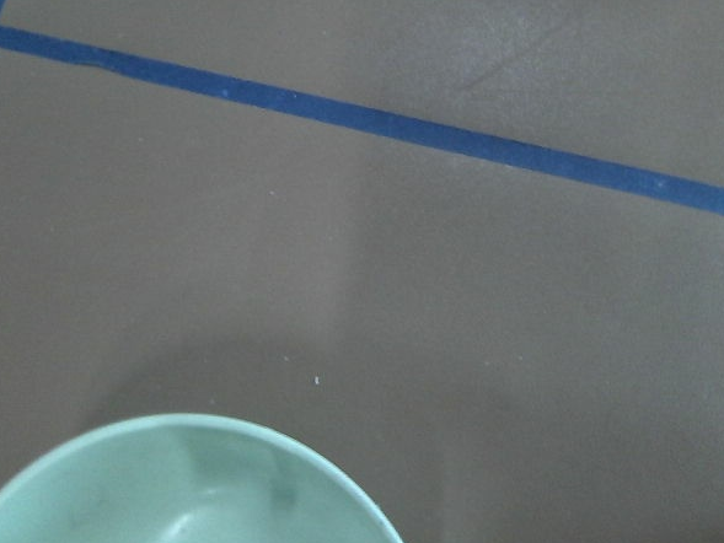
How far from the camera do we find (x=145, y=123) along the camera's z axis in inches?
8.85

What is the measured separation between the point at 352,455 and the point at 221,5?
0.604 ft

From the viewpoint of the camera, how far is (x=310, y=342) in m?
0.204

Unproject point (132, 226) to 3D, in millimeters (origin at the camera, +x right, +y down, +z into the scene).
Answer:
(-87, -17, 217)

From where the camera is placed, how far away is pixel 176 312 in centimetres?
21.0

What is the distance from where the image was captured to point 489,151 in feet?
0.700

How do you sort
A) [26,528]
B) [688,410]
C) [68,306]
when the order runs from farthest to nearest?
[68,306] → [688,410] → [26,528]

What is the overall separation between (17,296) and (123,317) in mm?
43

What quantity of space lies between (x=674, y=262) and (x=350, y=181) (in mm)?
120

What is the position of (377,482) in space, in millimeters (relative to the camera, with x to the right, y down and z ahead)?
(5, 72, 194)

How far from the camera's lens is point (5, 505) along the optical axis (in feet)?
0.500

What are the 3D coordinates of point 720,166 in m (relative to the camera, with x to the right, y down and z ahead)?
(0.131, -0.038, 0.206)

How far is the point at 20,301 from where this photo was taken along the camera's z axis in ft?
0.704

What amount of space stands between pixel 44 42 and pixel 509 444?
9.49 inches

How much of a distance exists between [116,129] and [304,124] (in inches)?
2.95

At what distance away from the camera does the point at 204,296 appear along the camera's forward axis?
0.210m

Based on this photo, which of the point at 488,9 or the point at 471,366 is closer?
the point at 471,366

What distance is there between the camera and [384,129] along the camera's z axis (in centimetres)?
21.8

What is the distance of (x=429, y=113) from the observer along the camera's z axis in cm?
21.8

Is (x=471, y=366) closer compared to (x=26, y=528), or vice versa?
(x=26, y=528)

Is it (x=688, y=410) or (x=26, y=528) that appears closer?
(x=26, y=528)

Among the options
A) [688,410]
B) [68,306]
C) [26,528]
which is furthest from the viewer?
[68,306]

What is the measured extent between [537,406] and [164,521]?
13.1 cm
